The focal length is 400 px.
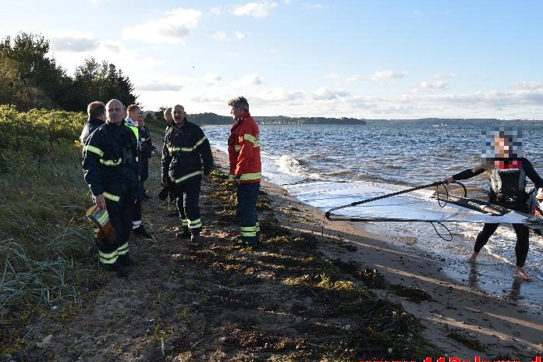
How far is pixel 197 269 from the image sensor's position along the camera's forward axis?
16.0ft

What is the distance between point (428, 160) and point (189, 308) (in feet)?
65.7

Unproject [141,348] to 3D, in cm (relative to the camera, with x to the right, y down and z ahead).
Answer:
(-103, 132, 318)

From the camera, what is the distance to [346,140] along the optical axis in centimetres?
4535

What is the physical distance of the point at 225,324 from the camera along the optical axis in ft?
11.7

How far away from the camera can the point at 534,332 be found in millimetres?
3927

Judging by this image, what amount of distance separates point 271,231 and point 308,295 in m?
2.46

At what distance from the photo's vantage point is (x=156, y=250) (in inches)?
217

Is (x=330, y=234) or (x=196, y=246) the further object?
(x=330, y=234)

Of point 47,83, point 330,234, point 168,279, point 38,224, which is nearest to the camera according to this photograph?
point 168,279

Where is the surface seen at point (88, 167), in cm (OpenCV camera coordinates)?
(-197, -15, 434)

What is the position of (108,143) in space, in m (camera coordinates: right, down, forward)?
(-1.79, -0.41, 4.45)

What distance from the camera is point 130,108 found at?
7.47m

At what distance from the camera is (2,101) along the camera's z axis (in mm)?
19165

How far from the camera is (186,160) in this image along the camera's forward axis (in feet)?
18.9

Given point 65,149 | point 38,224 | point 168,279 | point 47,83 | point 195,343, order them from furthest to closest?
point 47,83 > point 65,149 > point 38,224 > point 168,279 > point 195,343

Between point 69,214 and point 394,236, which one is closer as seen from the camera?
point 69,214

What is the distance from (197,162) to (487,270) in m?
4.34

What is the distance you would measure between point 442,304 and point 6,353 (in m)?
4.10

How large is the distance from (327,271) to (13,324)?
313 cm

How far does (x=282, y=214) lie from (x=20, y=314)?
5378 millimetres

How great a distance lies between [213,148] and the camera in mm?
29509
